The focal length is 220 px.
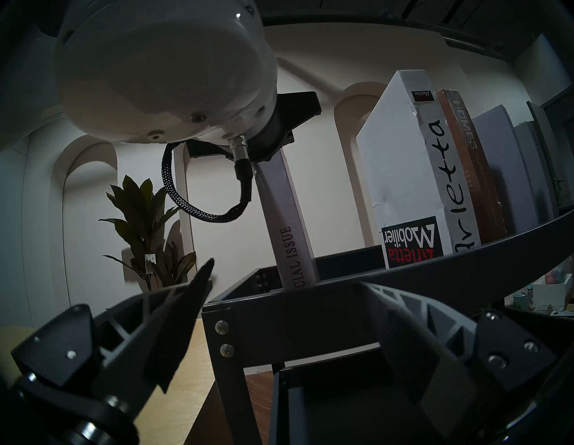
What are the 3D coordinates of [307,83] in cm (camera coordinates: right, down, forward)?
(19.2, -116.9, 173.1)

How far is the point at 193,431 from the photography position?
0.188 meters

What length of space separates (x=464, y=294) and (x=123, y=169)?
2054 millimetres

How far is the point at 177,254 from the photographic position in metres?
1.495

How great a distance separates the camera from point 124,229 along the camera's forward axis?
4.121 feet

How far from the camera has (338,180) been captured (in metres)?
1.623

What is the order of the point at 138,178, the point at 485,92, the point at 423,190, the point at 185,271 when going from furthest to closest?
the point at 485,92
the point at 138,178
the point at 185,271
the point at 423,190

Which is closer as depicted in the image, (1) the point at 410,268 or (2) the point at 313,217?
(1) the point at 410,268

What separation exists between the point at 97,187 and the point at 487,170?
246.9cm

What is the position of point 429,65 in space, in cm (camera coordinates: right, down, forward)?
(146.2, -159.2, 183.0)

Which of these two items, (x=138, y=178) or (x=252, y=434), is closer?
(x=252, y=434)

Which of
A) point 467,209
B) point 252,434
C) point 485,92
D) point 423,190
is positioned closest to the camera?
point 252,434

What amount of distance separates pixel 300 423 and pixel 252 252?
1394 mm

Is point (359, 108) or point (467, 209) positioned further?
point (359, 108)

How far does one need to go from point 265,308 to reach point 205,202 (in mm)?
1728

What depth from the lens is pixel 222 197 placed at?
5.822ft

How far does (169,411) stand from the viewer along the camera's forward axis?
0.711 feet

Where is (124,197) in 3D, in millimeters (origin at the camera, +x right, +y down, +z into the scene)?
(-965, -156, 1225)

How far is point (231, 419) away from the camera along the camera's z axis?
0.167 meters

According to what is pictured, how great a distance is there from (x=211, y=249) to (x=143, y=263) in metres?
0.515

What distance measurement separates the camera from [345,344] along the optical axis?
0.559 feet

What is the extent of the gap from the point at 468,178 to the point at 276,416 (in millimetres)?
477

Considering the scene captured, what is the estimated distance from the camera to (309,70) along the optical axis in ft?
5.750
